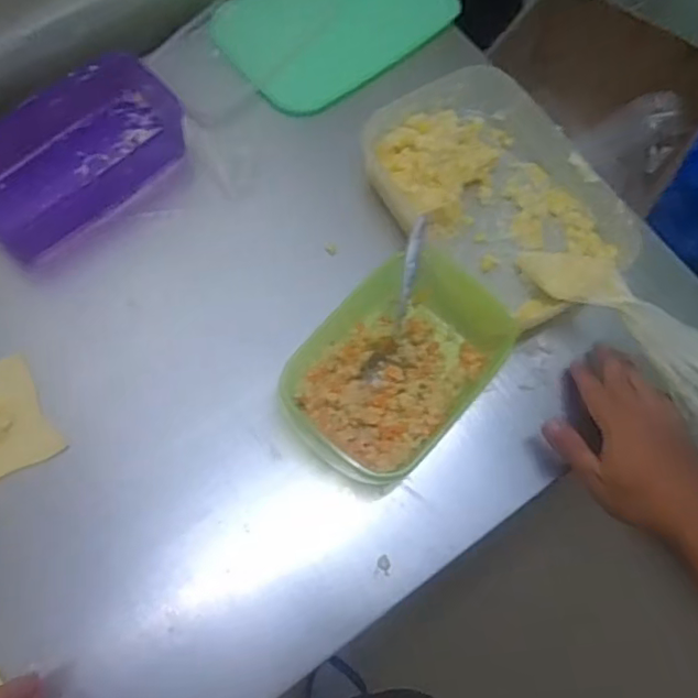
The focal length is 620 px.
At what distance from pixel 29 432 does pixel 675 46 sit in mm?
919

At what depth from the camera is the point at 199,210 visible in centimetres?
60.8

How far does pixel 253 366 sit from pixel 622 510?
32.5 cm

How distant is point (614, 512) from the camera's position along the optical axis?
0.49 meters

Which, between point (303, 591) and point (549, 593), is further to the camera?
point (549, 593)

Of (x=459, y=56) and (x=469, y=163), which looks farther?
(x=459, y=56)

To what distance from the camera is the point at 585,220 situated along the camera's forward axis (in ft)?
2.05

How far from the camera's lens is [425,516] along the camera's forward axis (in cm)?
52.6

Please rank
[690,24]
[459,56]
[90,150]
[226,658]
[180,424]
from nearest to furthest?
[226,658] → [180,424] → [90,150] → [459,56] → [690,24]

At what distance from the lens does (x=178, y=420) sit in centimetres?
54.4

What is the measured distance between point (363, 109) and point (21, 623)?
0.58m

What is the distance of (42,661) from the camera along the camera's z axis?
46.2cm

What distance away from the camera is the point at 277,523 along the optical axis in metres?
0.52

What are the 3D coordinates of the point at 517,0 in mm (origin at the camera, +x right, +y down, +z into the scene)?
(255, -529, 968)

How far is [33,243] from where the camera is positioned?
1.894 feet

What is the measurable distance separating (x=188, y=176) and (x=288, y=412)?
274mm

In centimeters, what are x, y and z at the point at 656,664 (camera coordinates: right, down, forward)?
(30.1, 31.0, 62.7)

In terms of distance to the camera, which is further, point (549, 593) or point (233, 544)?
point (549, 593)

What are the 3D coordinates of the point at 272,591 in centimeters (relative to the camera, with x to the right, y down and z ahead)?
(-6.3, 19.9, 50.4)

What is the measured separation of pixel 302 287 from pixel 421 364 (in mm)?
136

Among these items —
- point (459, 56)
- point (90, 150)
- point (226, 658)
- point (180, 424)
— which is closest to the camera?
point (226, 658)

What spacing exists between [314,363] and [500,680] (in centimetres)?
43.6

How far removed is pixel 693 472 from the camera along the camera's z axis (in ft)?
1.57
